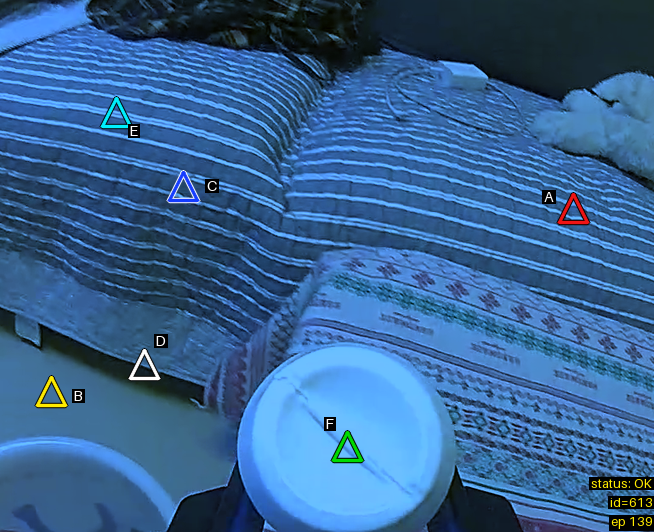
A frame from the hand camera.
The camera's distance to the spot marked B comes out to 616 millimetres.
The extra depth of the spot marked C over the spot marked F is 367 millimetres.
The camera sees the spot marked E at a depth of 465 millimetres.
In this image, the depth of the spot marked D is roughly 600 millimetres.
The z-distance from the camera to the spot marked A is 467 millimetres.
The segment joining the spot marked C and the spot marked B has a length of 366 millimetres.
